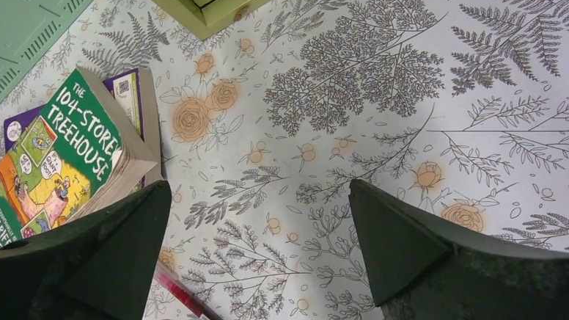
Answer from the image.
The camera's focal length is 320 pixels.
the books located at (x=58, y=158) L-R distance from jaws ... left 19.0 cm
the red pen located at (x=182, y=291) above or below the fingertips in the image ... below
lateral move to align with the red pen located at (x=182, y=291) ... left 7.1 cm
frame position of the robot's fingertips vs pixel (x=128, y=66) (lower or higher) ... lower
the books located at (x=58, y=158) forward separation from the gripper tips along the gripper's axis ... 10.0 cm
